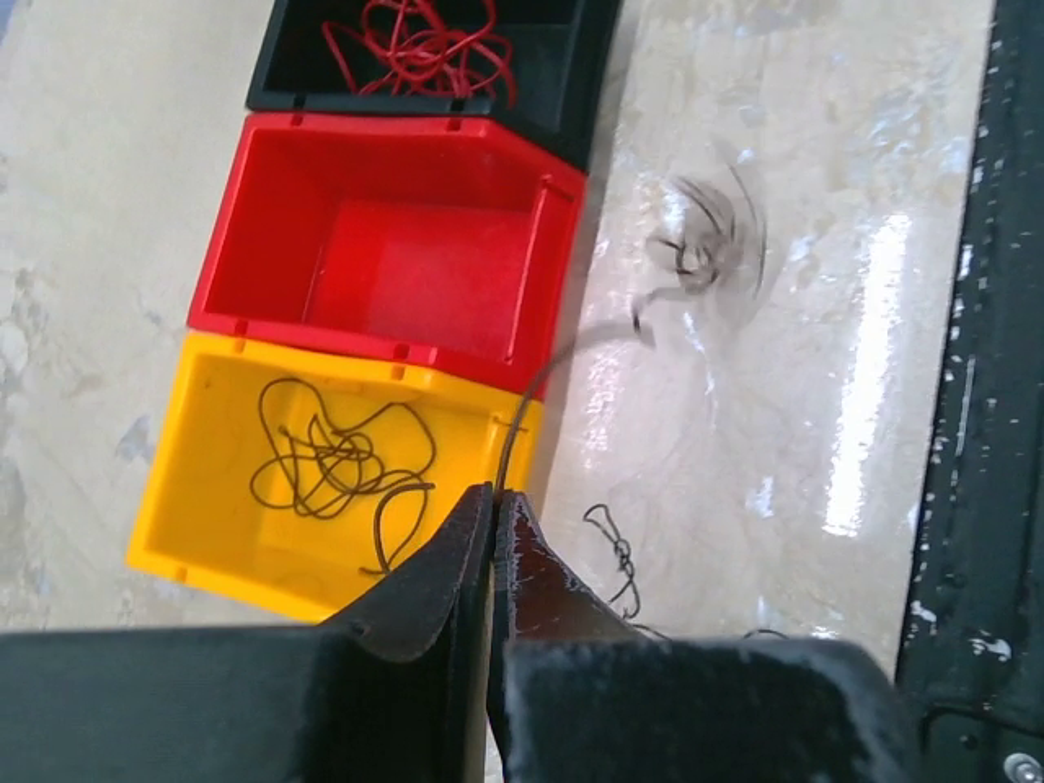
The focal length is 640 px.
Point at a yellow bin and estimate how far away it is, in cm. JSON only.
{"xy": [248, 521], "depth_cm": 35.5}
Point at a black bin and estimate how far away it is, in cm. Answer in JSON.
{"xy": [296, 56], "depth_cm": 34.8}
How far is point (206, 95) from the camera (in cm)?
44.8
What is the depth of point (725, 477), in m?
0.320
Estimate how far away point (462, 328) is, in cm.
36.6
